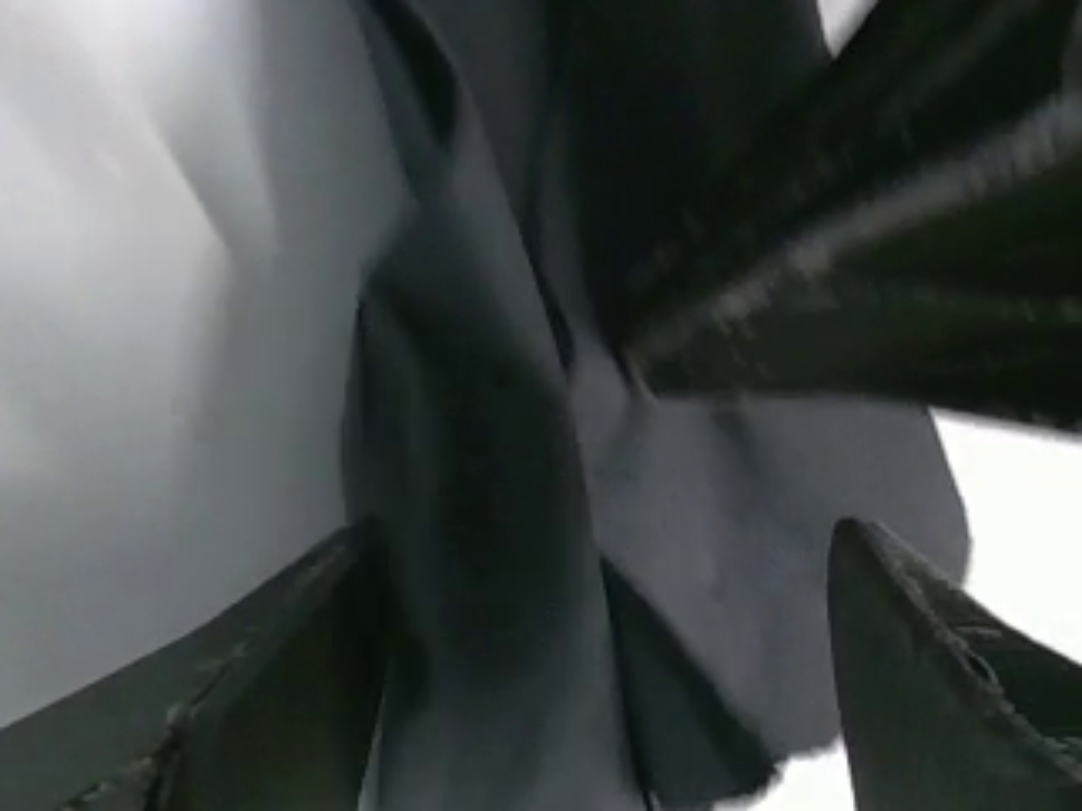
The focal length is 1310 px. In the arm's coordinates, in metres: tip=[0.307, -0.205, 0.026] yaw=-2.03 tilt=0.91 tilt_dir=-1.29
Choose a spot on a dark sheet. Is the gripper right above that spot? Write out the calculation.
Dark sheet: at (587, 11)
Going straight down, the gripper lands at: (548, 533)
Error right in the image ~ 0.015 m
Error up in the image ~ 0.059 m
Image right, in the arm's axes = (cos(yaw), sin(yaw)) = (cos(-2.03), sin(-2.03)) = (-0.443, -0.896)
Image up, in the arm's axes = (-sin(yaw), cos(yaw)) = (0.896, -0.443)
Move = error right * image right + error up * image up = 0.015 * (-0.443, -0.896) + 0.059 * (0.896, -0.443) = (0.046, -0.040) m
Goal = tip + move = (0.307, -0.205) + (0.046, -0.040) = (0.353, -0.245) m
Distance to move = sqrt(0.046**2 + (-0.040)**2) = 0.061 m
Lined up (within 0.02 m)? 0.061 >= 0.02, so no
